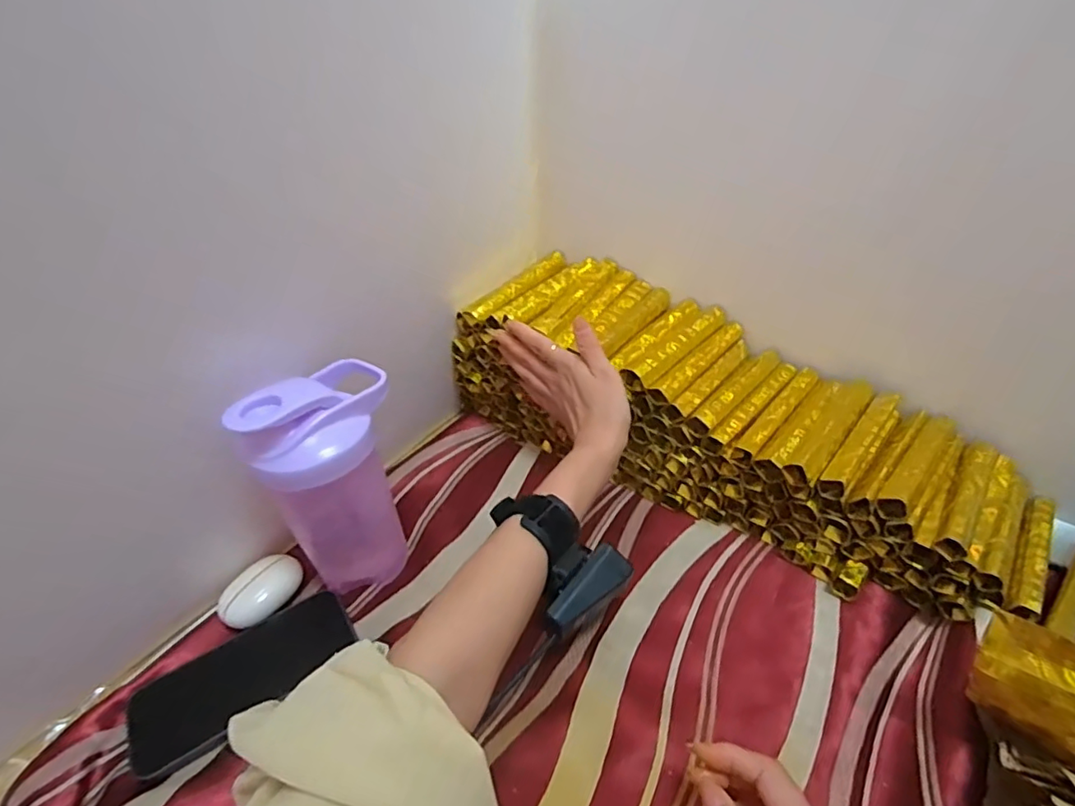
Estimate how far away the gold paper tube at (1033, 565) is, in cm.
43.7
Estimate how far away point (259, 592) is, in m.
0.433
